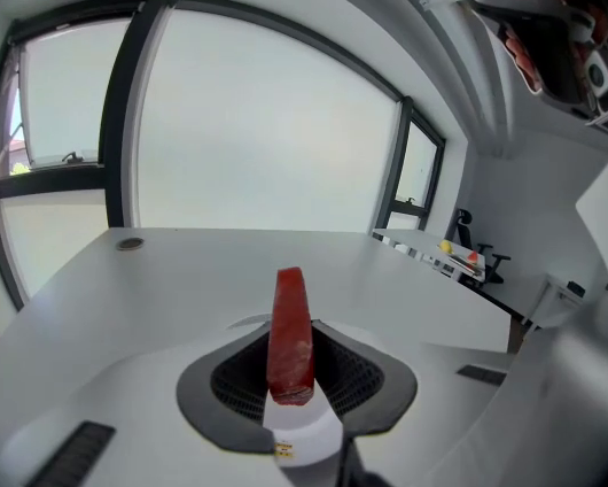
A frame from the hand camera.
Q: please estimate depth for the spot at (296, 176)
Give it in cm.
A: 90.4 centimetres
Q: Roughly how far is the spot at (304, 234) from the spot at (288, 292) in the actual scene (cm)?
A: 47.4 centimetres
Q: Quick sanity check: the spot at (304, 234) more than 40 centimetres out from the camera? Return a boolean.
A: true
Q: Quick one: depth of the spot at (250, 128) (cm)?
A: 68.5 centimetres
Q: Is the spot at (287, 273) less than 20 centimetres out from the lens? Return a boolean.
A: true
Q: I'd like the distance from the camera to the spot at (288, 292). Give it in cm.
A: 9.2 centimetres
